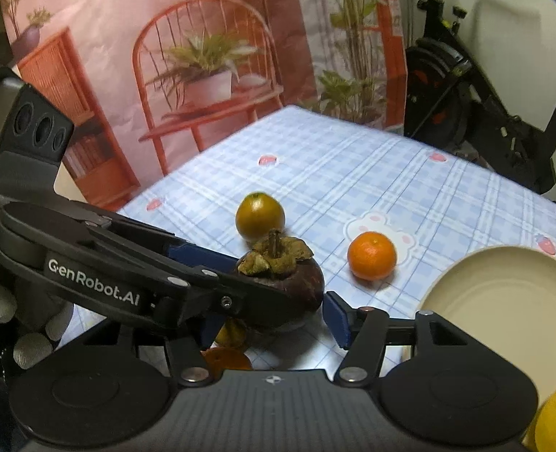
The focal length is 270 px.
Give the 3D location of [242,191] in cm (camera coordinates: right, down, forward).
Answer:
(-4.0, -3.9, 30.4)

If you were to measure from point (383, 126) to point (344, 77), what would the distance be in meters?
0.268

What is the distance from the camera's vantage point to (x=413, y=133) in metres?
1.030

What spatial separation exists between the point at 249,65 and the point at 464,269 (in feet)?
2.462

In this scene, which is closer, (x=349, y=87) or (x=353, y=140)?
(x=353, y=140)

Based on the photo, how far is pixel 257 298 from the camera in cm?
11.0

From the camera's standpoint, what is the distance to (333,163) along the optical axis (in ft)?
1.023

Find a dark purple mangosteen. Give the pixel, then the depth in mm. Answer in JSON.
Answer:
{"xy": [293, 288], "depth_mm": 120}

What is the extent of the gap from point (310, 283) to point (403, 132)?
1.099 m

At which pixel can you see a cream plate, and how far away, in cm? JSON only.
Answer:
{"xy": [500, 292], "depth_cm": 14.3}

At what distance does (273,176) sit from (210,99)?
1.746ft

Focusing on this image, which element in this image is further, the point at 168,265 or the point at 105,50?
the point at 105,50

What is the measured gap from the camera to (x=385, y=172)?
0.926 ft

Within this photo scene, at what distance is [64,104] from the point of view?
524 millimetres

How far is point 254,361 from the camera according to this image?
0.162 metres

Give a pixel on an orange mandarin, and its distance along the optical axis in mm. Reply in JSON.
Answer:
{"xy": [372, 255], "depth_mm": 176}

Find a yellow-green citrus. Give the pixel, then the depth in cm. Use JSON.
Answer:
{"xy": [260, 216], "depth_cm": 21.5}

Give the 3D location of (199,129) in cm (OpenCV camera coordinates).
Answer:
(-23.4, -29.0, 74.9)

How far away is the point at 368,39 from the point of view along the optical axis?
0.707m

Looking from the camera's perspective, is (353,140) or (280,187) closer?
(280,187)

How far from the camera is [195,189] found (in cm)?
32.9
